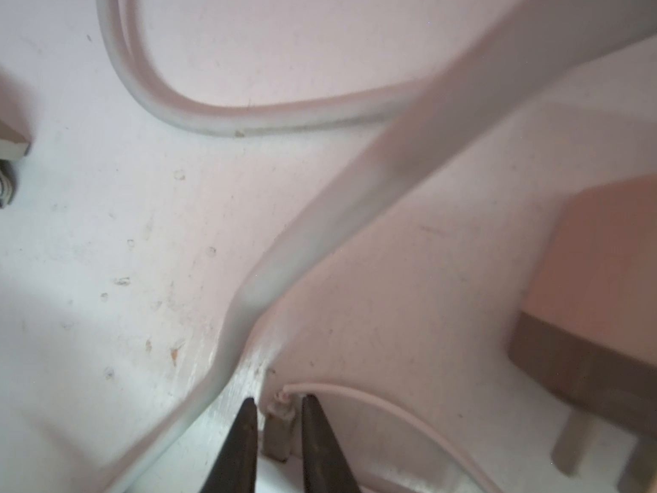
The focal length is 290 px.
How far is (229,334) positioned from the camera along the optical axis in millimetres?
99

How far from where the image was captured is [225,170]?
94 mm

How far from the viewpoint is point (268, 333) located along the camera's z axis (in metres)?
0.098

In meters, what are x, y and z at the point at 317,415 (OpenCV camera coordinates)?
(-0.004, 0.046, 0.083)

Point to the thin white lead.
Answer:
(378, 398)

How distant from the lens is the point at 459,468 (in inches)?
3.63

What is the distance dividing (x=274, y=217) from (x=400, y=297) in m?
0.046

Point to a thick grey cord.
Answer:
(329, 224)

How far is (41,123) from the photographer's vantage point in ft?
0.336

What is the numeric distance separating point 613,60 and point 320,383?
0.367 feet

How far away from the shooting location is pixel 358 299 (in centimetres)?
9.4

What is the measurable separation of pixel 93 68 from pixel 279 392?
0.134 metres

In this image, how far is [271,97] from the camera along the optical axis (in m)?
0.090

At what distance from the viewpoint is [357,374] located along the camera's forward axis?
95 mm

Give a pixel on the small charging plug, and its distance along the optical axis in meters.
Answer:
(278, 430), 0.096 meters

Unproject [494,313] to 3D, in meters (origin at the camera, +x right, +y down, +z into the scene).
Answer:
(0.045, 0.018, 0.089)

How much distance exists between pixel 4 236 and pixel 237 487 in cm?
14.8
